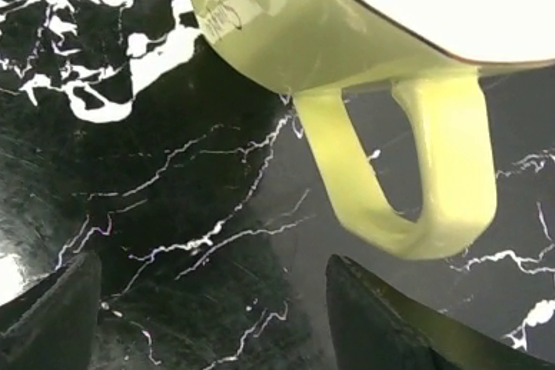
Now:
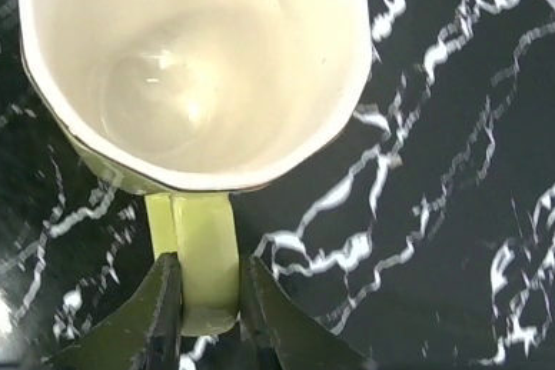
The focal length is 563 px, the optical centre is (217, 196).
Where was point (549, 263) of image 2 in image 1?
out of view
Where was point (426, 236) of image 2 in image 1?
out of view
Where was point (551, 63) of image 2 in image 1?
out of view
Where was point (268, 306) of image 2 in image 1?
on the gripper
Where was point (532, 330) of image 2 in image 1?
out of view
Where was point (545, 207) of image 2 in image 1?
out of view
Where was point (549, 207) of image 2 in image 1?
out of view
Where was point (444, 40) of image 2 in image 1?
out of view
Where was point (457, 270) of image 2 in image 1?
out of view
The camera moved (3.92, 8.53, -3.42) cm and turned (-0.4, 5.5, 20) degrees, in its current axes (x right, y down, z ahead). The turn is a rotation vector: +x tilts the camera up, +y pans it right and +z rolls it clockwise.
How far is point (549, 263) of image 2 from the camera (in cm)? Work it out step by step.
Match in image 1: out of view, so can't triangulate
Depth ≈ 30.5 cm
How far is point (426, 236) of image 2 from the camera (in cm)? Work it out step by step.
Match in image 1: out of view, so can't triangulate
Depth ≈ 28.0 cm
